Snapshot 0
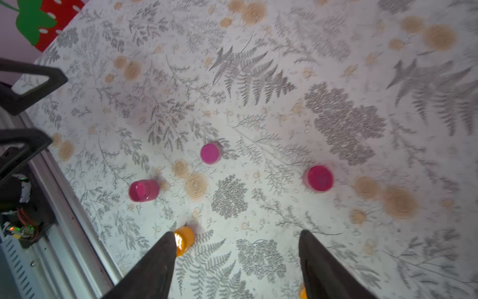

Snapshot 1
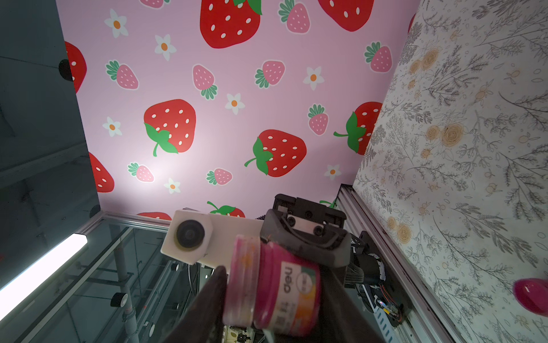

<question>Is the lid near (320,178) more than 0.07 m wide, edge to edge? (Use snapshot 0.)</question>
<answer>nope</answer>
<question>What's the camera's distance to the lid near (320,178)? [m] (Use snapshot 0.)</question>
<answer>Its depth is about 0.221 m.</answer>
